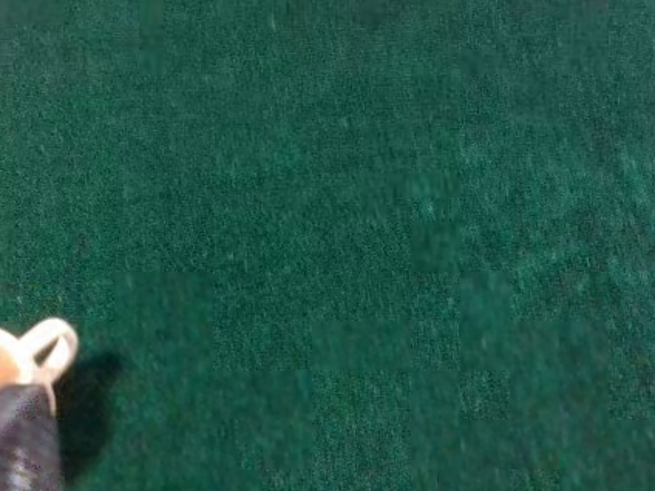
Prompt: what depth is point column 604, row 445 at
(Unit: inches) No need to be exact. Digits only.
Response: 16

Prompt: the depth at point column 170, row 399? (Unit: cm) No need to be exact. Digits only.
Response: 43

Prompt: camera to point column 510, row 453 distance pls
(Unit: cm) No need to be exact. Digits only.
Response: 40

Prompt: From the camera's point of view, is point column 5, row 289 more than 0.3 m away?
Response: Yes

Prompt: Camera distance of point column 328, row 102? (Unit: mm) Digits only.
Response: 506

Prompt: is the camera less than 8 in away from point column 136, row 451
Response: No

